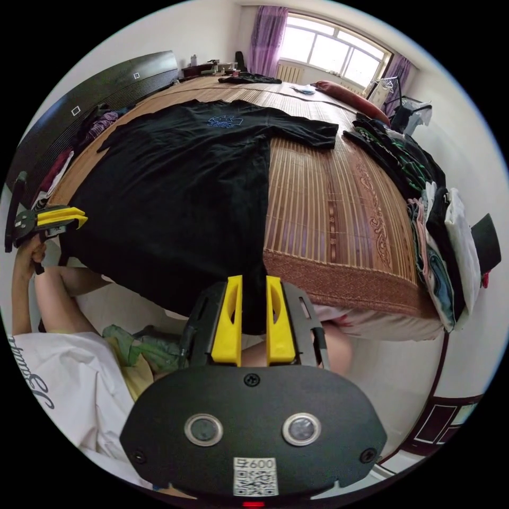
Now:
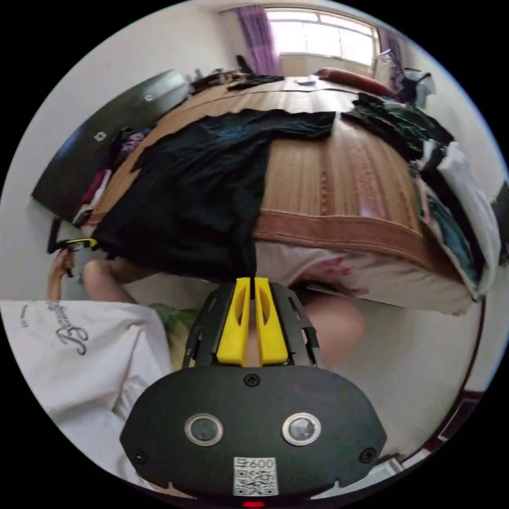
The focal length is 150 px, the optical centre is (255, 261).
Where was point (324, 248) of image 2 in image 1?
[332, 306]
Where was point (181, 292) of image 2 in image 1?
[139, 304]
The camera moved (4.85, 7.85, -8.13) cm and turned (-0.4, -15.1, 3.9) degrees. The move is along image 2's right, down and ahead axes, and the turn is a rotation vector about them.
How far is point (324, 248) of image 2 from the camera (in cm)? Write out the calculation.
Match in image 1: (332, 306)
Lens distortion: too large to triangulate
Depth ≈ 24.9 cm
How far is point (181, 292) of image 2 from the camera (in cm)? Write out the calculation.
Match in image 1: (139, 304)
Lens distortion: too large to triangulate
Depth ≈ 94.4 cm
